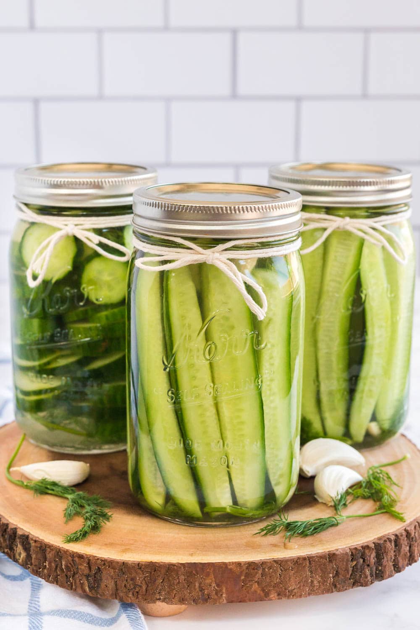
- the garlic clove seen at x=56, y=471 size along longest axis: 4.6 centimetres
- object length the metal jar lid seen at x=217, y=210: 8.6 centimetres
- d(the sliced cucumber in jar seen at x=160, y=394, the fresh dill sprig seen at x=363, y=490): 14.2 centimetres
